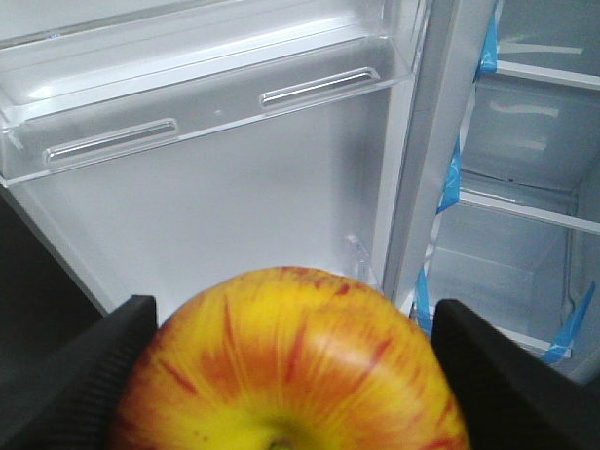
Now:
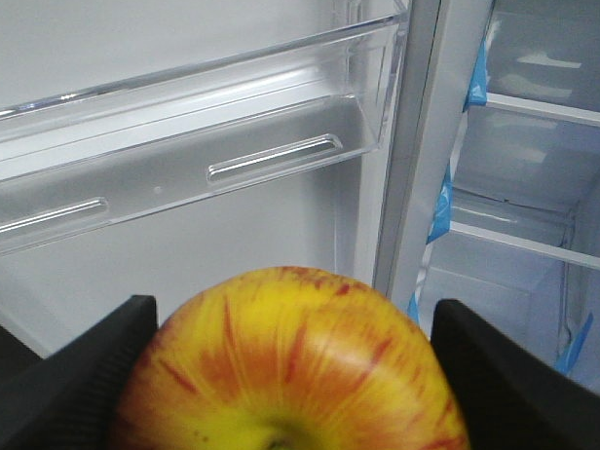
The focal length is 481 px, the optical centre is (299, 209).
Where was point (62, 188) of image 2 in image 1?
[132, 113]
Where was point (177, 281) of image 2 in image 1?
[211, 230]
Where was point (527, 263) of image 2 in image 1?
[531, 241]
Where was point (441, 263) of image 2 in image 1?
[447, 243]
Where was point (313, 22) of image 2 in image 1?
out of view
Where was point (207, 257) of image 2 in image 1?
[239, 207]
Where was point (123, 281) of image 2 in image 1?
[163, 226]
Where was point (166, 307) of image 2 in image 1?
[199, 256]
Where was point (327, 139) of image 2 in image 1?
[365, 72]
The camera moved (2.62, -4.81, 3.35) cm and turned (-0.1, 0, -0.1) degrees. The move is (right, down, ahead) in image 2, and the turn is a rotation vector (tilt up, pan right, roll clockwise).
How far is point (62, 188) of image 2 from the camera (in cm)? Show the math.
Match in image 1: (132, 113)
Lens distortion: small
With the camera's turn undone = (132, 113) rotated by (0.1, 0, 0.1) degrees = (132, 112)
Parallax in y = 112 − 188 = -76 px
Pixels from centre = 112 − 209 = -97 px
Depth = (focal length × move down − pixels from centre × move ahead) / parallax = (481 × (-4.81) − (-97) × 3.35) / (-76) = (-2313.61 − (-324.95)) / (-76) = -1988.66 / (-76) = 26.2 cm
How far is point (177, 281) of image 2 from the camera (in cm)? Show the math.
Match in image 1: (211, 230)
Lens distortion: small
With the camera's turn undone = (211, 230) rotated by (0.1, 0, 0.1) degrees = (211, 229)
Parallax in y = 229 − 281 = -52 px
Pixels from centre = 229 − 209 = 20 px
Depth = (focal length × move down − pixels from centre × move ahead) / parallax = (481 × (-4.81) − 20 × 3.35) / (-52) = (-2313.61 − 67) / (-52) = -2380.61 / (-52) = 45.8 cm
